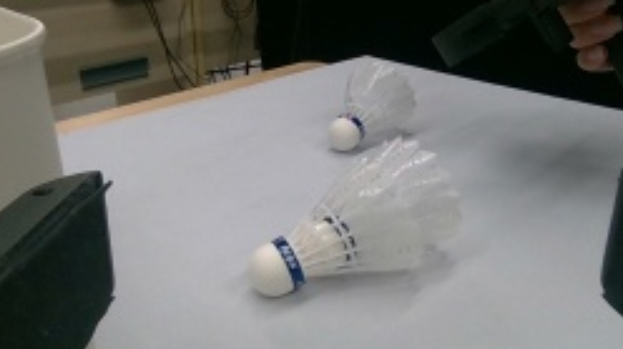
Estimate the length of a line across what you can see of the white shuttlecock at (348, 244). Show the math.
Actual size ≈ 9.5 cm
Opposite edges: (296, 289), (439, 167)
Apparent size = √((439 − 296)² + (289 − 167)²) = 188 px
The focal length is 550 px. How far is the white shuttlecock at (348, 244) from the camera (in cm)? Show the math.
Distance from the camera = focal length × actual size ÷ apparent size = 550 × 9.5 ÷ 188 = 27.8 cm
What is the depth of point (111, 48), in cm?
153.2
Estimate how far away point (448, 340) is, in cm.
23.7
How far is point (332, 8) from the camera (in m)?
1.498
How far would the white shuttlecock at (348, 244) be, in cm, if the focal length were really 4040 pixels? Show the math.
Distance from the camera = focal length × actual size ÷ apparent size = 4040 × 9.5 ÷ 188 = 204.1 cm
